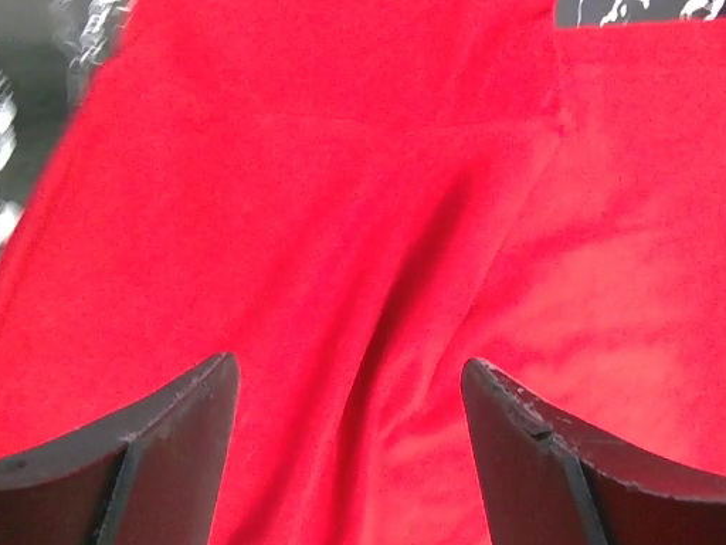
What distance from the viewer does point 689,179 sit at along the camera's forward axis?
347 millimetres

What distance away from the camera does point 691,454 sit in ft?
1.224

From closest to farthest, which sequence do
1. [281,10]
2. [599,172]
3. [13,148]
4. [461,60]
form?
[13,148] < [281,10] < [461,60] < [599,172]

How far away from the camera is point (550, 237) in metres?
0.315

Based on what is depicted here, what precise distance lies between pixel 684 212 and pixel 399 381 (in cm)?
21.5

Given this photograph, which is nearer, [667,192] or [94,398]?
[94,398]

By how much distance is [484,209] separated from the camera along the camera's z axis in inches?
11.50

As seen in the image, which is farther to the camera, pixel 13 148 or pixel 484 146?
pixel 484 146

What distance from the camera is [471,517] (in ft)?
1.024

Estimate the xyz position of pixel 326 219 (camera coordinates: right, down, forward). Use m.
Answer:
(-0.017, -0.025, 0.267)

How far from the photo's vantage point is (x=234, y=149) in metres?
0.249

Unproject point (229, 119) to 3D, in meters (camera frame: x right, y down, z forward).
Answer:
(-0.059, -0.067, 0.247)

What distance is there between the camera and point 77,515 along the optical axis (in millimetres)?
63

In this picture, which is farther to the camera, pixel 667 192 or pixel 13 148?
pixel 667 192

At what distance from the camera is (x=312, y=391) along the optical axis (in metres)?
0.266

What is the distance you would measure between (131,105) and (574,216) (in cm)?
23.8

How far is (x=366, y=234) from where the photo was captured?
0.895ft

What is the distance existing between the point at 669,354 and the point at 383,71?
25.6 centimetres

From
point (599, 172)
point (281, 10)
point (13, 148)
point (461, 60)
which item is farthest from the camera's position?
point (599, 172)

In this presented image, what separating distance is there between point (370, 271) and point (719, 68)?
10.28 inches

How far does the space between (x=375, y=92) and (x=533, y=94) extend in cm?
9.2

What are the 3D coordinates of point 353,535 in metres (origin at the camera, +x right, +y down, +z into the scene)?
(-0.005, 0.136, 0.279)

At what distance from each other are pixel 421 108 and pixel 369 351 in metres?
0.123
